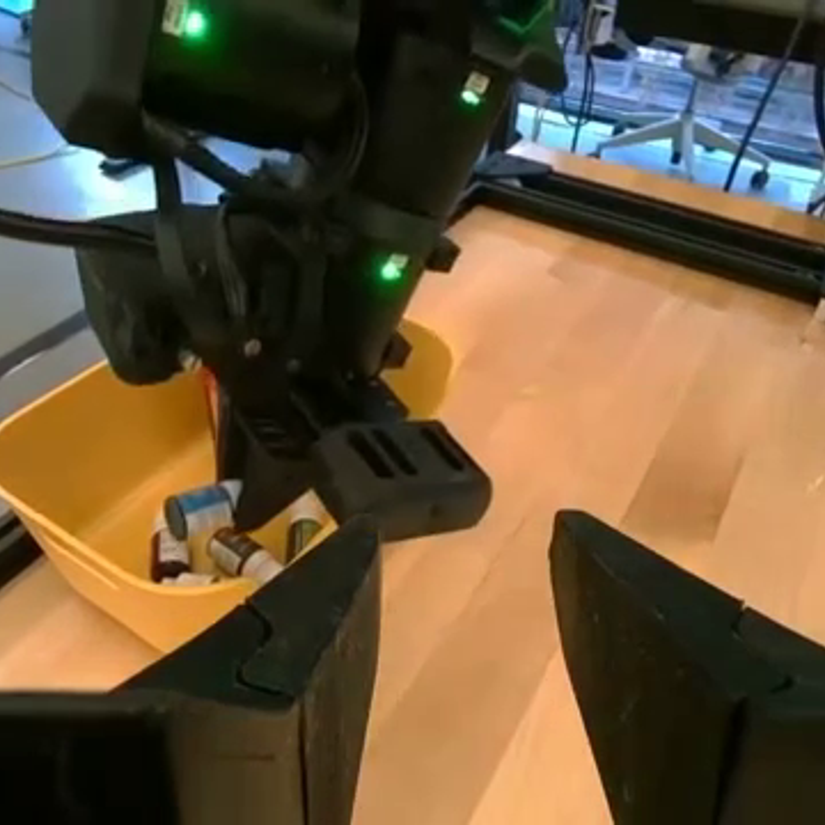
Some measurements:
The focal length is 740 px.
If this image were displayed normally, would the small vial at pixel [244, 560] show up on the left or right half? Left
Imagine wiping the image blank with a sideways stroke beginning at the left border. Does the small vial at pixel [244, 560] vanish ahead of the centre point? Yes
